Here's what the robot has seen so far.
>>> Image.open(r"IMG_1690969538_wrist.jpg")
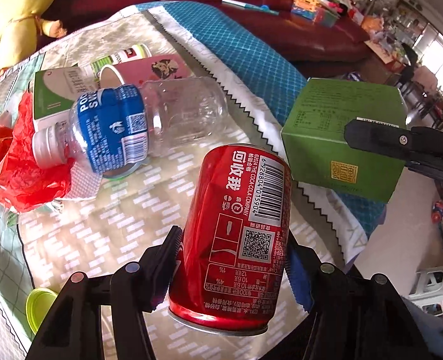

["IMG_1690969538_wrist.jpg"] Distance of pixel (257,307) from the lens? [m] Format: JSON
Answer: {"answer_m": 0.07}
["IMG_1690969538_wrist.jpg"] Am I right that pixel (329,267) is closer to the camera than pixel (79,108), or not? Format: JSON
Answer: {"answer": true}
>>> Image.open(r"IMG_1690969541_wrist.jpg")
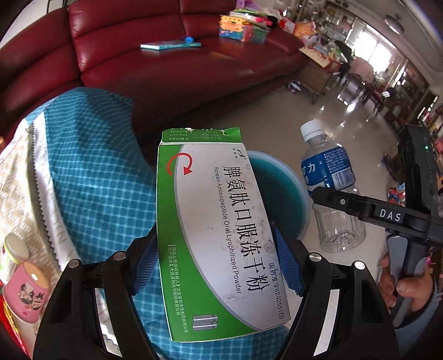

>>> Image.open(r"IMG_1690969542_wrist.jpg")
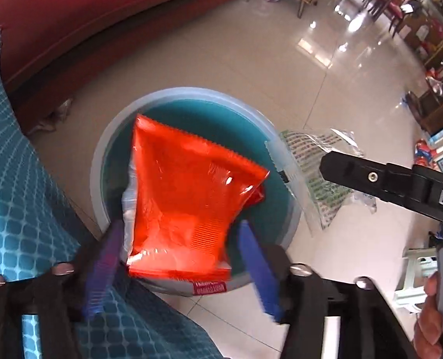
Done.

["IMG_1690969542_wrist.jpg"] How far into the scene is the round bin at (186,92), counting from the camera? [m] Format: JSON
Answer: {"answer_m": 0.27}
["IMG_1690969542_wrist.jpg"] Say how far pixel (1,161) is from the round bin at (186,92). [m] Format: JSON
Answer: {"answer_m": 0.22}
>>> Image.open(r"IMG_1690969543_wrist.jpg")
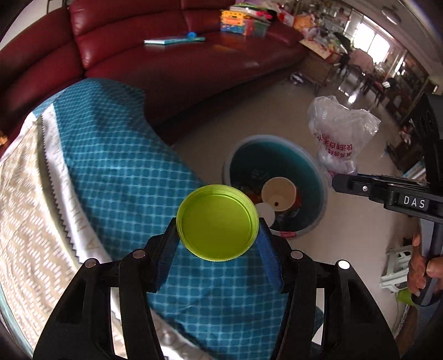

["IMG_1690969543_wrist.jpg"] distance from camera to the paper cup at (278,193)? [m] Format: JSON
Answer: {"answer_m": 0.33}
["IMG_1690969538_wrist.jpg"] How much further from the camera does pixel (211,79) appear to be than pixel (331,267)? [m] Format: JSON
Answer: {"answer_m": 0.09}
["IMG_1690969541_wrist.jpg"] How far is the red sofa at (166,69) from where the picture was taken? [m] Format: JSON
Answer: {"answer_m": 0.54}
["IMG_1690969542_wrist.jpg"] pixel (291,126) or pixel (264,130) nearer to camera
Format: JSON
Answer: {"answer": "pixel (264,130)"}
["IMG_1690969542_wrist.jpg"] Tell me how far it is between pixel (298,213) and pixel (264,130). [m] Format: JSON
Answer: {"answer_m": 0.11}
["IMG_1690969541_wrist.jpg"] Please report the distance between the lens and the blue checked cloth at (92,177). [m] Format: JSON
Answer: {"answer_m": 0.20}
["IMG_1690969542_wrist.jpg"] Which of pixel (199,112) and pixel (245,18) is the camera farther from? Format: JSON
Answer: {"answer": "pixel (245,18)"}
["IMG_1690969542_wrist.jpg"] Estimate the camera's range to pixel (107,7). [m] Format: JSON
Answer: {"answer_m": 0.39}
